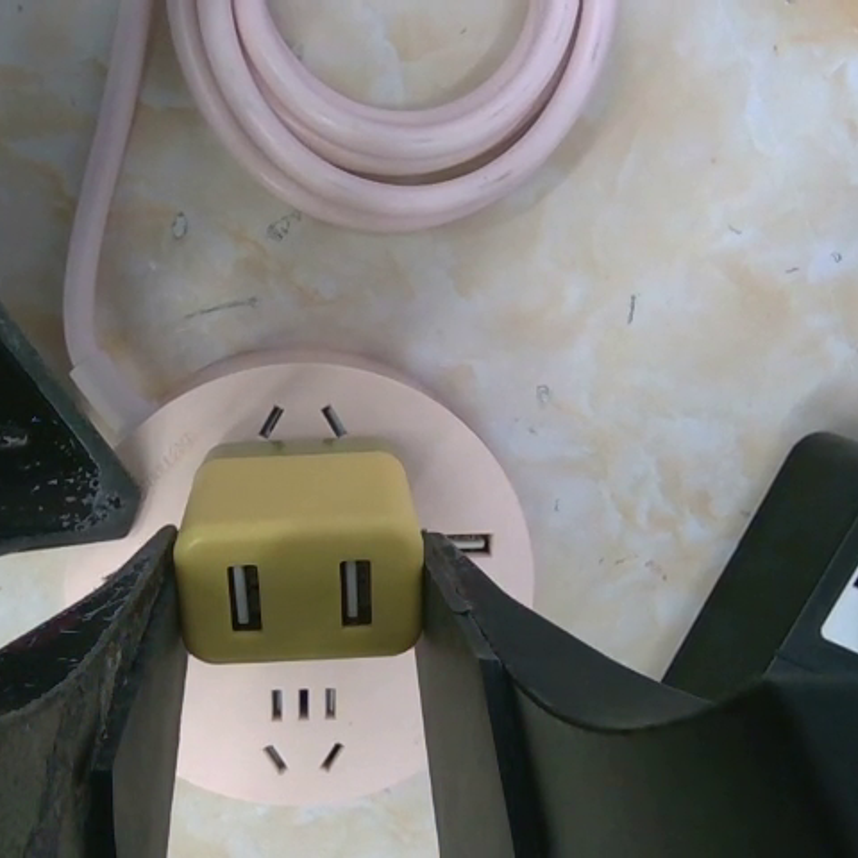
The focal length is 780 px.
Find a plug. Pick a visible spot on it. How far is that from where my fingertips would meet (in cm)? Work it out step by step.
Where the fingertips would meet: at (312, 541), depth: about 14.9 cm
Plug: at (297, 546), depth: about 12.1 cm
Ahead = object depth - fingertip depth = 12.1 - 14.9 = -2.8 cm
Right of the fingertips: about -0.2 cm
Down from the fingertips: about -0.3 cm
Distance = sqrt(ahead^2 + right^2 + down^2) = sqrt((-2.8)^2 + (-0.2)^2 + (-0.3)^2) = 2.8 cm
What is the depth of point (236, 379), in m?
0.17
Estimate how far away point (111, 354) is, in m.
0.19
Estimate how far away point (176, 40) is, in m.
0.16
